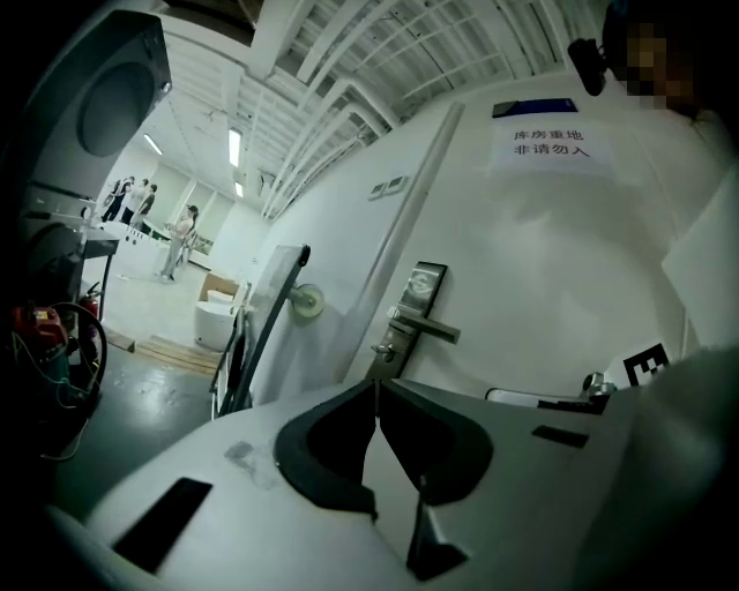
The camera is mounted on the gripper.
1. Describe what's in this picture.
A fisheye view past a gripper's dark jaws shows a white door with a metal lever handle and a Chinese notice, with a bright room and several people off to the left.
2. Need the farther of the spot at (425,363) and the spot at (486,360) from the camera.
spot at (425,363)
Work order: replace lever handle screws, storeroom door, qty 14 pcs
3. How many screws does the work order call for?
14 pcs
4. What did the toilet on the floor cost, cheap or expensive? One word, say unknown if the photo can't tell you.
Unknown
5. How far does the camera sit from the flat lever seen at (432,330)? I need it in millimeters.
241
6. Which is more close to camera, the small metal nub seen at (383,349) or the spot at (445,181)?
small metal nub seen at (383,349)
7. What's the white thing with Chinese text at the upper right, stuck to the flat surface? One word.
Sign
